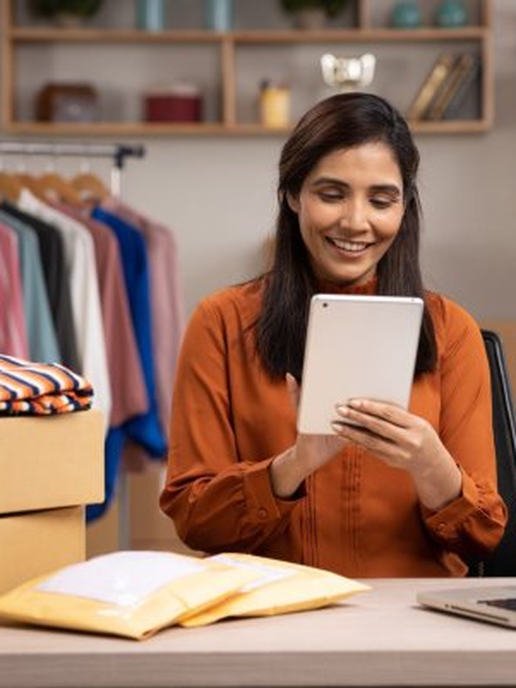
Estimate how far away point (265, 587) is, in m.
1.532
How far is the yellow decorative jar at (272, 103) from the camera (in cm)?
477.7
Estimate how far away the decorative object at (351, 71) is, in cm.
445.3
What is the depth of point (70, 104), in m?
4.816
